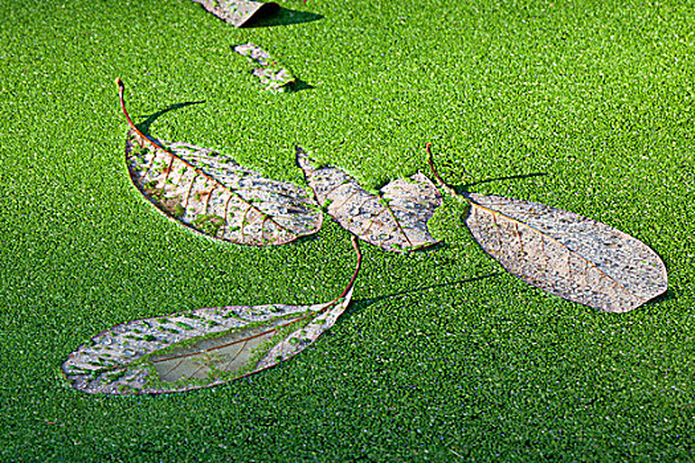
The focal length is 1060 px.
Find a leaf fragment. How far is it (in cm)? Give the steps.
Position in the image: (200, 345)
Edges: (65, 375), (348, 303)
Size in the image = √((348 - 65)² + (375 - 303)²) = 292 px
Actual size ≈ 11.5 cm
Distance from the camera = focal length · actual size / size in the image = 1060 · 11.5 / 292 = 41.7 cm
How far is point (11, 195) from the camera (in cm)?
48.0
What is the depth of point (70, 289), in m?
0.44
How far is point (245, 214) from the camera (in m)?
0.46
